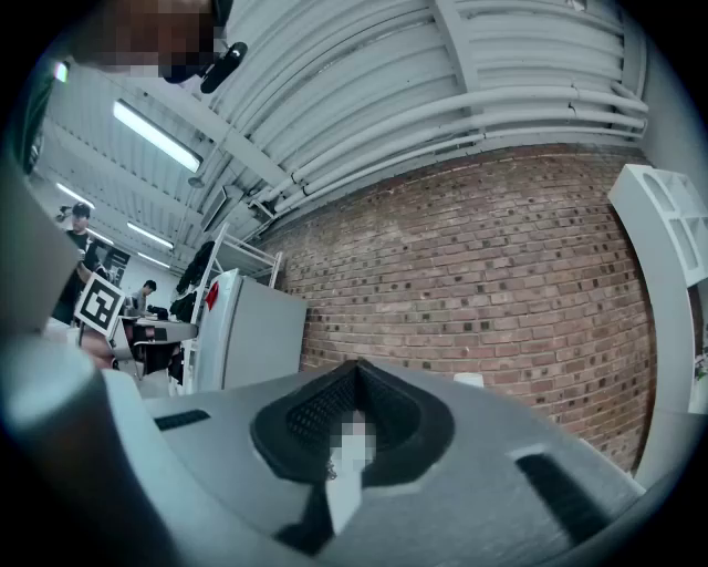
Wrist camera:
the spot at pixel 310,259 depth estimate	144.9 cm.
closest to lens, the spot at pixel 471,383 or the spot at pixel 256,147	The spot at pixel 471,383.
farther from camera (the spot at pixel 387,303 vs the spot at pixel 383,207)	The spot at pixel 383,207.
depth to the spot at pixel 250,284	81.8 cm.
straight-line distance the spot at pixel 250,284 to the spot at pixel 383,207	105.2 cm.
est. distance the spot at pixel 471,383 to the spot at pixel 256,147	242.9 cm.
